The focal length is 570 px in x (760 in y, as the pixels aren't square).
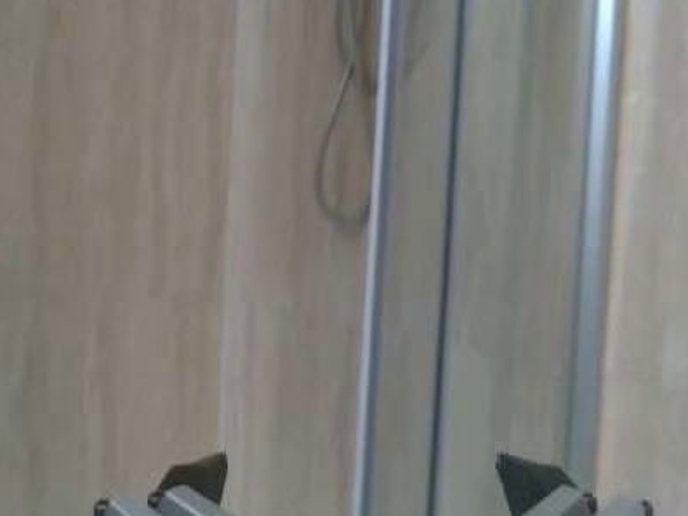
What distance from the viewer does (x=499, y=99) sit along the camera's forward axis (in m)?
0.932

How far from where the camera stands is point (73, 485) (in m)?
1.124

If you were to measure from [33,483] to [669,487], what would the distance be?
108.5 centimetres

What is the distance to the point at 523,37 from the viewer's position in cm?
90.7

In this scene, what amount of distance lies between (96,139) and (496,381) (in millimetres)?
845

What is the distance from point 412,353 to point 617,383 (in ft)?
1.034

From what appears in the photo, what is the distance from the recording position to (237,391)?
51.33 inches

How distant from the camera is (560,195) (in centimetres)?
85.5

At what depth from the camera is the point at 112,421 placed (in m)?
1.179

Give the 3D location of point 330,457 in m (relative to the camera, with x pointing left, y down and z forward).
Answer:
(0.027, 0.300, 1.122)

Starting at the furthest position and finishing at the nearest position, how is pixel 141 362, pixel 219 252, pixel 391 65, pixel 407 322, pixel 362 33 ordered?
pixel 219 252 → pixel 141 362 → pixel 362 33 → pixel 407 322 → pixel 391 65

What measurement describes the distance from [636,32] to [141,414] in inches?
42.29

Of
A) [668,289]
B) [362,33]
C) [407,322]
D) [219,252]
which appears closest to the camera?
[668,289]

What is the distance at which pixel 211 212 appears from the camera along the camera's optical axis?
1339mm

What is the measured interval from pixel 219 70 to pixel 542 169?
79.3 centimetres

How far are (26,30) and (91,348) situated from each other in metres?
0.469

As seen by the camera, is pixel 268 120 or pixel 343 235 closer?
pixel 343 235

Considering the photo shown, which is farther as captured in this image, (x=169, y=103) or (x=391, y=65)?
(x=169, y=103)

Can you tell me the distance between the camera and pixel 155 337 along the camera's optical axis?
1.247m

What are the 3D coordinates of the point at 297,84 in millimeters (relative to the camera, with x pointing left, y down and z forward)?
(100, -279, 1227)

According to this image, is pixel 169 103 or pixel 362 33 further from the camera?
pixel 169 103

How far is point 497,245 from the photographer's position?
36.28 inches

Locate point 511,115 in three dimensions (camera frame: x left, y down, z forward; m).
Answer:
(-0.268, -0.170, 0.917)
